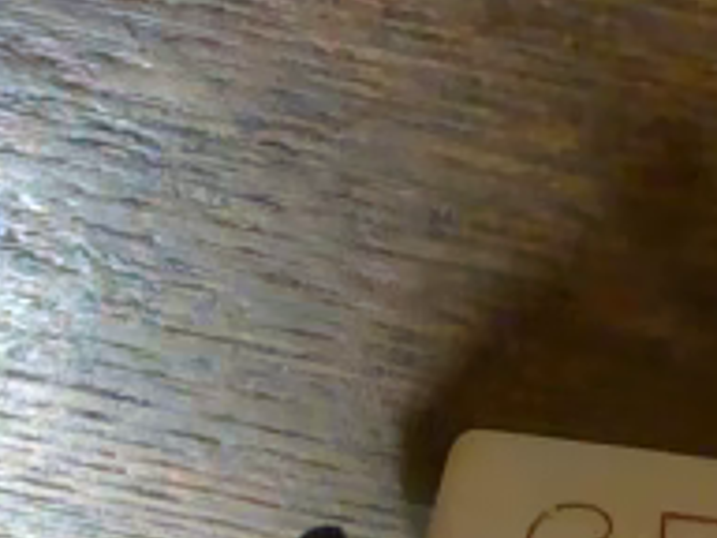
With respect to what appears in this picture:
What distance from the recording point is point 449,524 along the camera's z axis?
9.0cm

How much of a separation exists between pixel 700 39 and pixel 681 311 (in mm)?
22

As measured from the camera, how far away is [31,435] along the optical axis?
0.110 m

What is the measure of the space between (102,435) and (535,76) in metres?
0.050

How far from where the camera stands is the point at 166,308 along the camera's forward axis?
9.9cm

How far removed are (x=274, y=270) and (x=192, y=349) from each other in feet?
0.035

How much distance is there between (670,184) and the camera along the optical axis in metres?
0.082

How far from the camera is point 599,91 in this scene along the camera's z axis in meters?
0.080

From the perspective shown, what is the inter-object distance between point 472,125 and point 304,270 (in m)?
0.018

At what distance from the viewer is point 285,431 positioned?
10.3cm

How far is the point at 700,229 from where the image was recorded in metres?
0.084

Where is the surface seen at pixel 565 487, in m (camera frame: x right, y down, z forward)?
(0.016, 0.017, 0.092)

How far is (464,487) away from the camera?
0.093m

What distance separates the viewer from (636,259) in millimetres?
86

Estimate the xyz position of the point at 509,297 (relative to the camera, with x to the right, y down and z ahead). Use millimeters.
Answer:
(12, 2, 91)

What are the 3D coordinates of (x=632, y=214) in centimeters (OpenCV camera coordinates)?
(2.0, -0.4, 8.4)

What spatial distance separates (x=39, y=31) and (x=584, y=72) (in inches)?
1.51

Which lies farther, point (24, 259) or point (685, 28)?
point (24, 259)
